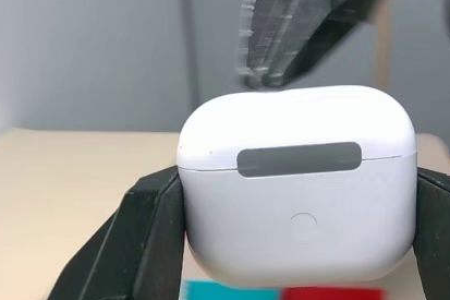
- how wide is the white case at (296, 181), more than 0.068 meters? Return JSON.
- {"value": false}
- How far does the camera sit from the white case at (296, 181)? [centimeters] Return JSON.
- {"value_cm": 8.8}
